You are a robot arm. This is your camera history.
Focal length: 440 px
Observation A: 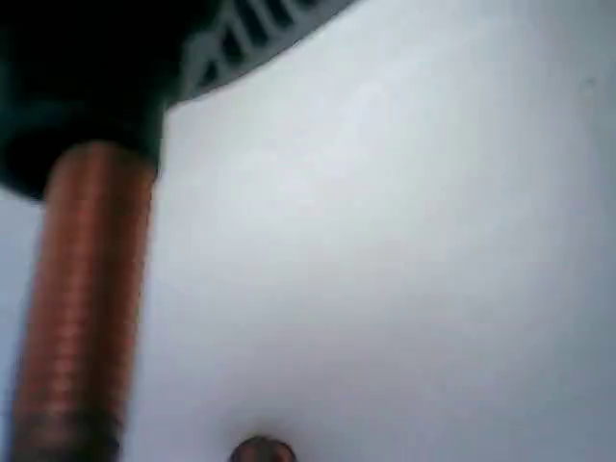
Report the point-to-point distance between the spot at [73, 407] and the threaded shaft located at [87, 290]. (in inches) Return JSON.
{"result_in": 0.8}

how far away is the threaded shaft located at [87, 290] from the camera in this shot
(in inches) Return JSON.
{"result_in": 3.1}

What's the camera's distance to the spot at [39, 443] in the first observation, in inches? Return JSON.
{"result_in": 2.9}

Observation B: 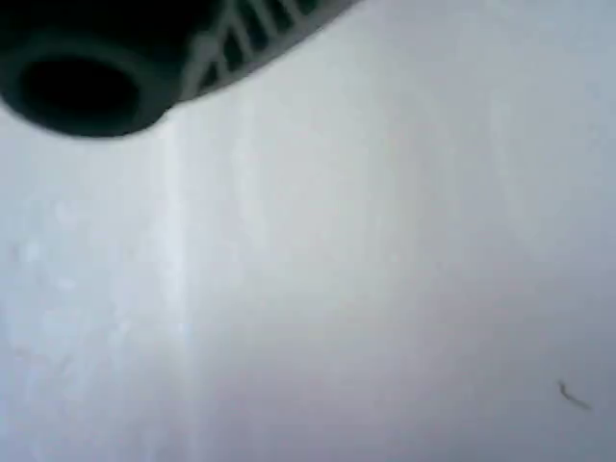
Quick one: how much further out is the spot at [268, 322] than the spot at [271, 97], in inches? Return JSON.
{"result_in": 1.3}

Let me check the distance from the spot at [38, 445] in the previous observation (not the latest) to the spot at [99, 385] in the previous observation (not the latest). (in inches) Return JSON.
{"result_in": 0.5}

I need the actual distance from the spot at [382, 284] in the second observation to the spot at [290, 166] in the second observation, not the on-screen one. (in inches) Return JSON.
{"result_in": 3.0}

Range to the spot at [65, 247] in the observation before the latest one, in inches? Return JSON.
{"result_in": 3.1}

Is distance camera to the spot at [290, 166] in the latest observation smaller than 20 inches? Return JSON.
{"result": true}

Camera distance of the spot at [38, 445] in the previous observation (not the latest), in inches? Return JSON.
{"result_in": 2.9}

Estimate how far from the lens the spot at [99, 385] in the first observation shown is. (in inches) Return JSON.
{"result_in": 3.1}

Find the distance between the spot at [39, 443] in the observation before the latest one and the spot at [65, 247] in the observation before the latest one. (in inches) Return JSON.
{"result_in": 1.3}

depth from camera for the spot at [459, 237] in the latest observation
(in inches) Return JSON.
{"result_in": 8.4}

